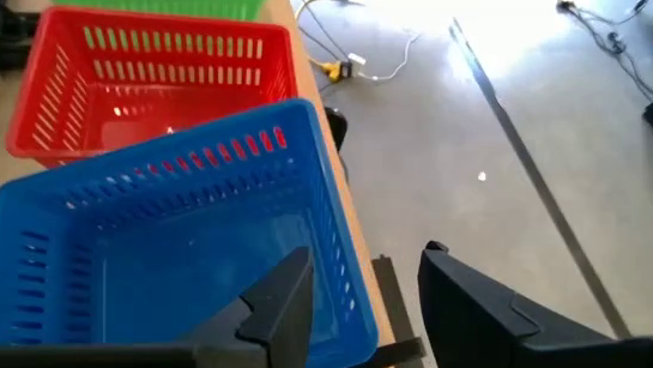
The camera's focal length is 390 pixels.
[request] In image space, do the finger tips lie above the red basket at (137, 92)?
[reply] no
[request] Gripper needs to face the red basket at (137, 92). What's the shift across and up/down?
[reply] left by 17 centimeters / up by 2 centimeters
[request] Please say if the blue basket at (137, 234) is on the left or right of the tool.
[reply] left
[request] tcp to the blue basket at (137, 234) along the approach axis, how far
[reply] 12 centimeters
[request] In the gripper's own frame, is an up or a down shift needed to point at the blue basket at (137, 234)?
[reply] down
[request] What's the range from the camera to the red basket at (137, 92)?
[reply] 31 centimeters
